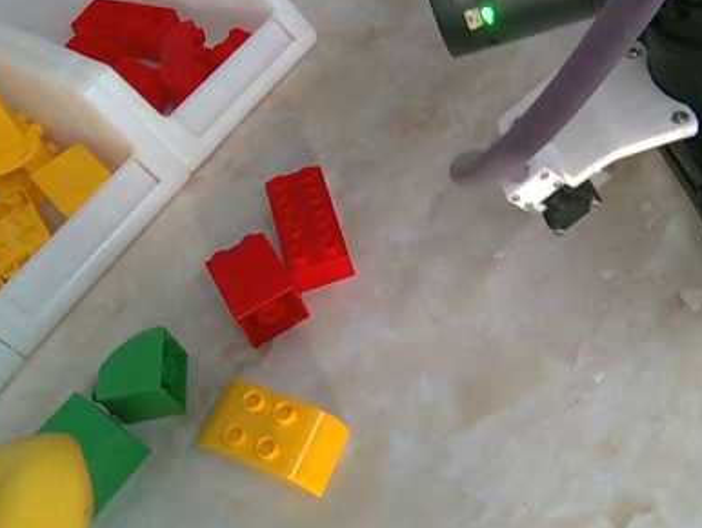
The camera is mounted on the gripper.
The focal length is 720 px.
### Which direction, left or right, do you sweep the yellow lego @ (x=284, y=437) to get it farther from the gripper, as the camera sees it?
left

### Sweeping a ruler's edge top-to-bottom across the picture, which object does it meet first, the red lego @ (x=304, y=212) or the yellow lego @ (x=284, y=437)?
the red lego

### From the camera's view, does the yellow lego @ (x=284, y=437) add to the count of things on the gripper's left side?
yes

